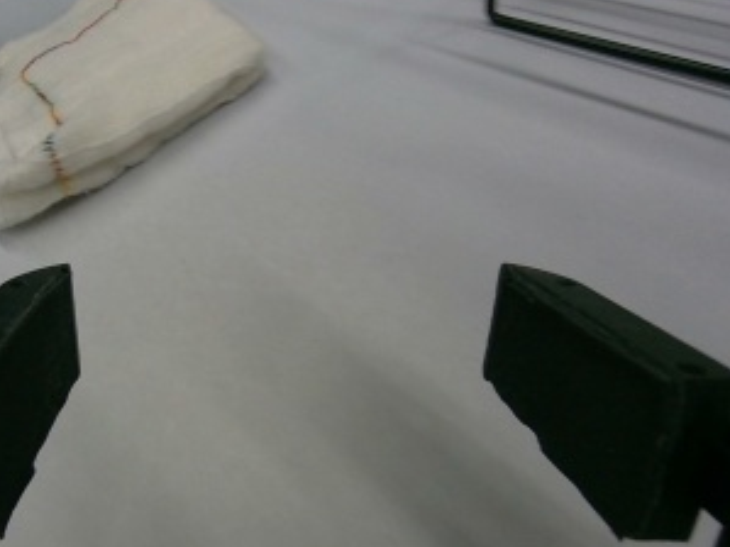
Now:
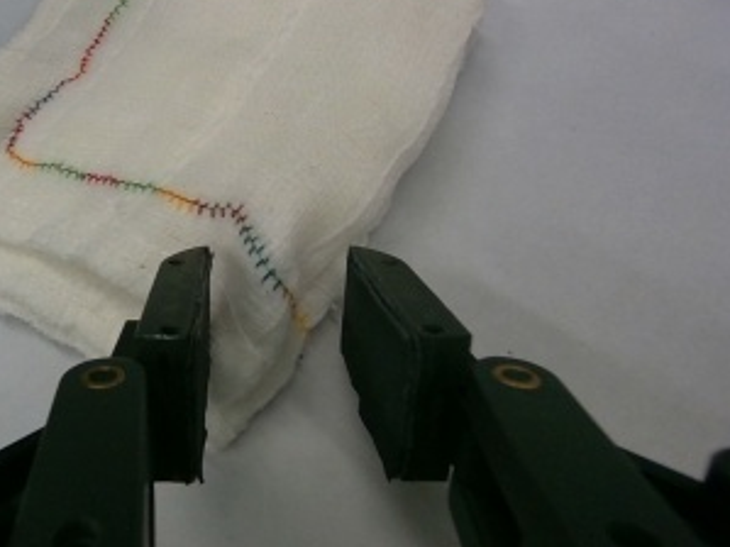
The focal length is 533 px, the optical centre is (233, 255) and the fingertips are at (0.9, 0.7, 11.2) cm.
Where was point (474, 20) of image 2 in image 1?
[237, 67]
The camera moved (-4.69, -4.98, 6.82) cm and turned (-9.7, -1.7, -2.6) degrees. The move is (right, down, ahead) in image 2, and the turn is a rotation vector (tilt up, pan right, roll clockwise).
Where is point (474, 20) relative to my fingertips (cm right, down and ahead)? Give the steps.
In image 1: (237, 67)
Lens distortion: small
Corrected for the turn = (237, 67) rotated by (9.7, 1.7, 2.6) degrees = (265, -41)
Parallax in x = 265 - 474 = -209 px
Pixels from centre = 265 - 233 = 32 px
Depth = (focal length * move right - pixels from centre * move ahead) / parallax = (533 * (-4.69) - 32 * 6.82) / (-209) = (-2499.77 - 218.24) / (-209) = -2718.01 / (-209) = 13.0 cm
Right of the camera = (x - centre x) * depth / focal length = (474 - 233) * 13.0 / 533 = 5.9 cm
Down from the camera = (y - centre y) * depth / focal length = (20 - 255) * 13.0 / 533 = -5.7 cm
Offset = (right, down, depth) - fingertips = (5.9, -5.7, 13.0) - (0.9, 0.7, 11.2) = (5.0, -6.4, 1.8) cm
Between the fingers? no
